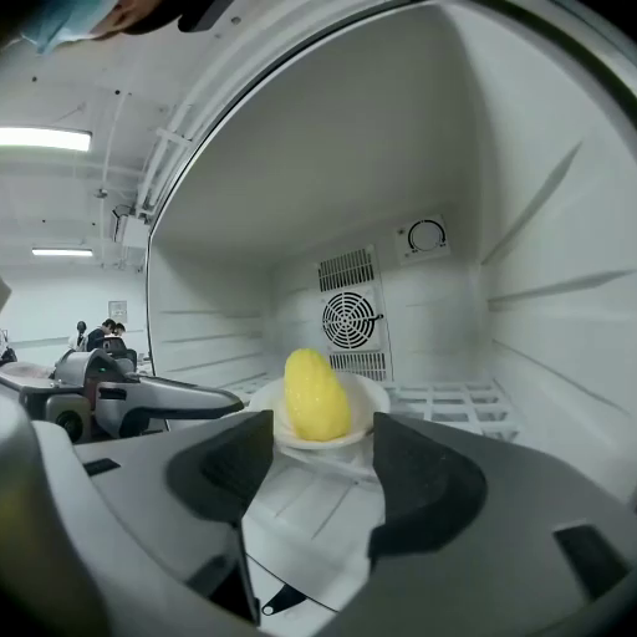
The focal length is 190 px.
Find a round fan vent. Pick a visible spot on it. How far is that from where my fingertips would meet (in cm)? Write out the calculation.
Where the fingertips would meet: pixel (308, 407), depth ~ 10.7 cm
Round fan vent: pixel (348, 317), depth ~ 26.8 cm
Ahead = object depth - fingertip depth = 26.8 - 10.7 = 16.1 cm
Right of the fingertips ~ 4.9 cm
Down from the fingertips ~ -5.4 cm
Total distance = sqrt(ahead**2 + right**2 + down**2) = sqrt(16.1**2 + 4.9**2 + (-5.4)**2) = 17.7 cm
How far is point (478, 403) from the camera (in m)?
0.13
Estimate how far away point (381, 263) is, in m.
0.24
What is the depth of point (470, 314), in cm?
18.4
